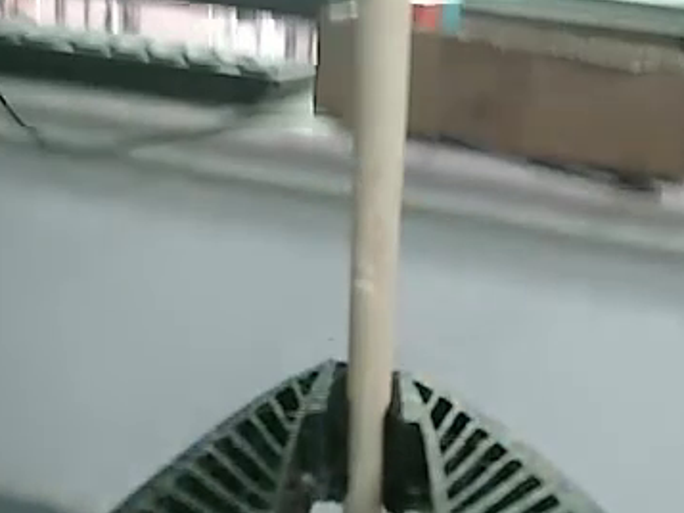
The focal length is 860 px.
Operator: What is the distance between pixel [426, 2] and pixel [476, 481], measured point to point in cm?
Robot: Roughly 37.1cm
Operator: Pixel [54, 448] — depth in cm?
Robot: Roughly 57.0cm
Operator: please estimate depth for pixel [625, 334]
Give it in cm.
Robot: Roughly 42.5cm
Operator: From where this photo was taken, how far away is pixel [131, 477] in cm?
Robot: Roughly 55.6cm
